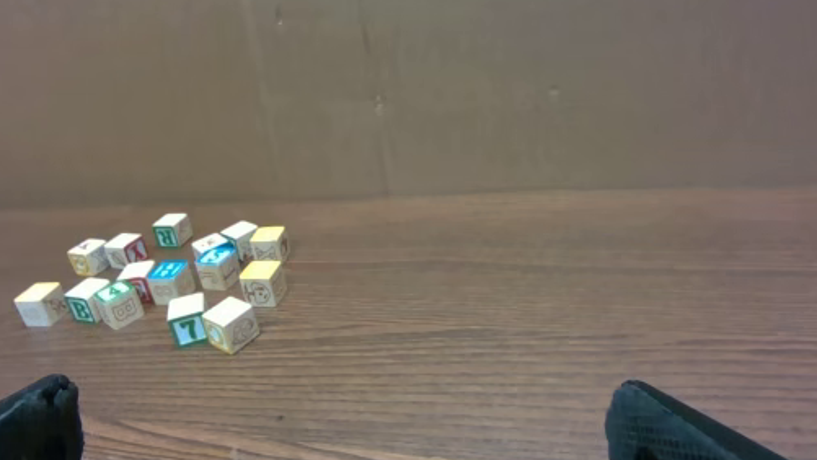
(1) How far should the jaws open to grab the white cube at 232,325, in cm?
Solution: 4.2
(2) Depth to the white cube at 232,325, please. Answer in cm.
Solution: 41.1
